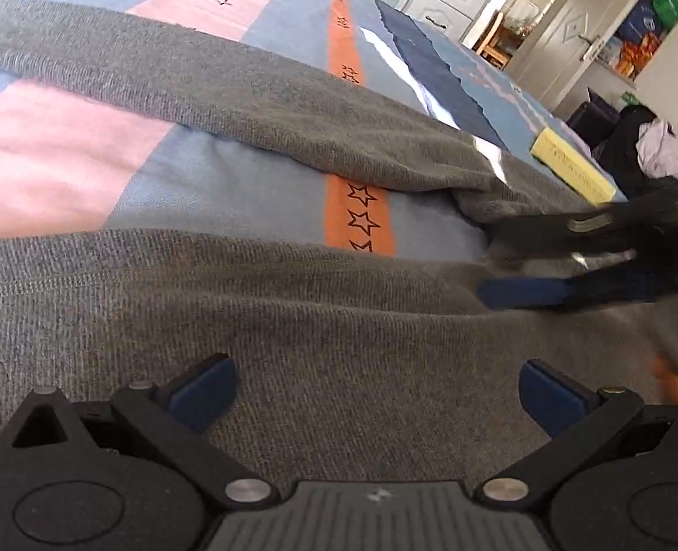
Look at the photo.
Operator: What's the camera-distance offset of pixel <373, 332> beyond pixel <571, 460>?
[a] 13.0 centimetres
[b] 25.6 centimetres
[c] 18.3 centimetres
[d] 36.0 centimetres
Robot: a
Operator: What's the depth to the bed at <50, 158>?
[a] 18.6 centimetres
[b] 8.9 centimetres
[c] 4.3 centimetres
Robot: a
Operator: Which is nearer in depth, pixel <577, 23> or pixel <83, 95>?
[a] pixel <577, 23>
[b] pixel <83, 95>
Robot: b
Operator: Checking: how far is pixel <83, 95> from the bed at <50, 158>?
[a] 4.4 centimetres
[b] 7.5 centimetres
Robot: b
Operator: Pixel <417, 343> to pixel <373, 332>, how far?
[a] 2.4 centimetres
[b] 4.8 centimetres
Robot: a
